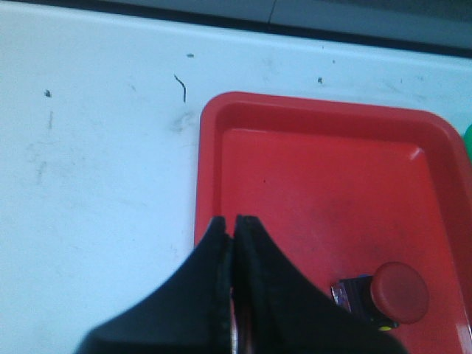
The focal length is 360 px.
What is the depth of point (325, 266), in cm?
31.0
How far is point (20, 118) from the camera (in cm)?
33.4
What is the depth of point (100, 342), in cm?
5.4
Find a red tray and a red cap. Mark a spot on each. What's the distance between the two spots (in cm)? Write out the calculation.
Red tray: pixel (356, 187), depth ≈ 35.4 cm
Red cap: pixel (399, 289), depth ≈ 23.4 cm
Gap in the image plane ≈ 5.8 cm
Depth gap = 35.4 - 23.4 = 12.0 cm
Distance = √(gap in the image plane² + depth gap²) = √(5.8² + 12.0²) = 13.3 cm
